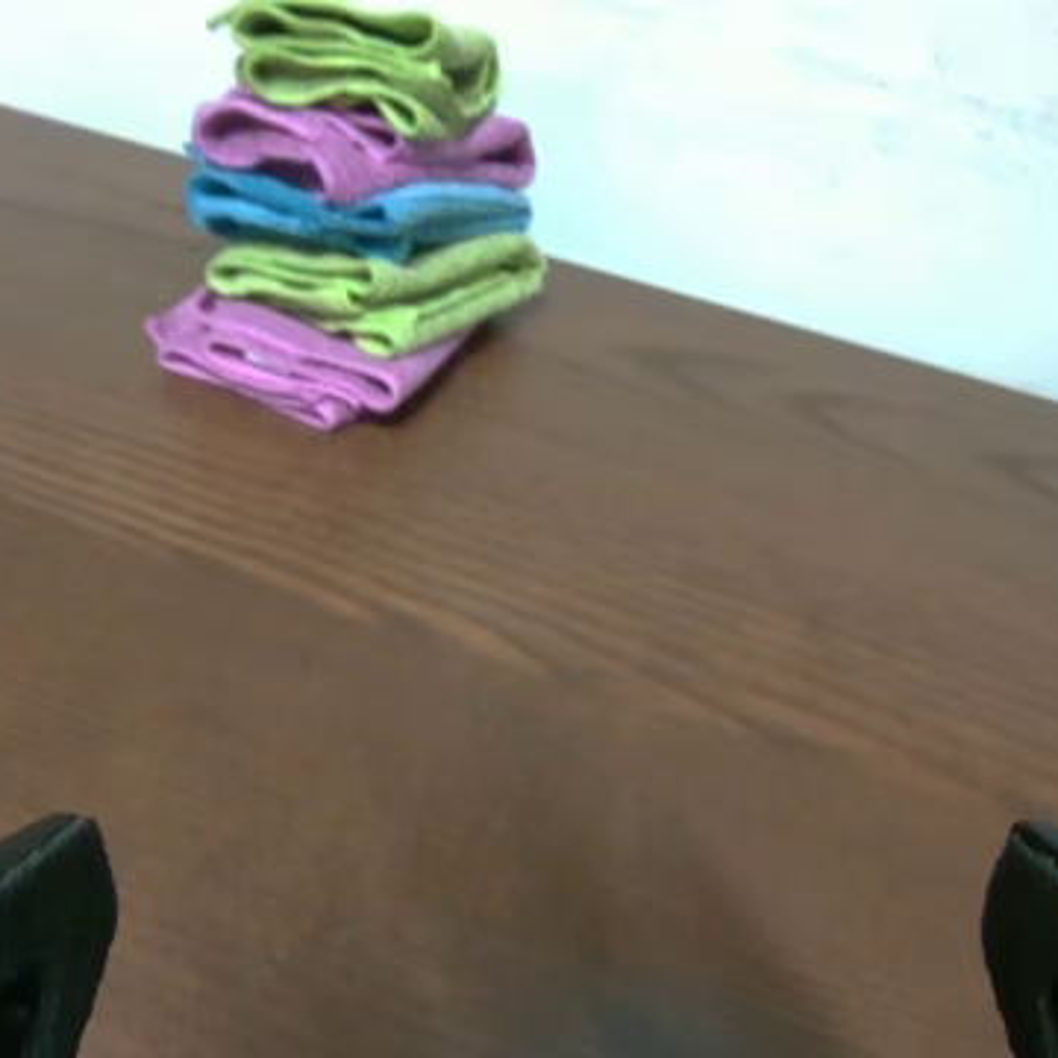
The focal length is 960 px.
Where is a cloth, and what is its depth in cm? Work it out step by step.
Position in the image: (380, 304)
Edges: (375, 259), (379, 353)
Size in pixels = √((379 - 375)² + (353 - 259)²) = 94 px
Real size ≈ 4.0 cm
Depth = focal length · real size / size in pixels = 960 · 4.0 / 94 = 40.9 cm
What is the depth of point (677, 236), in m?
0.60
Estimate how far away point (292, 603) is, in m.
0.33
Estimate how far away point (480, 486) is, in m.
0.41
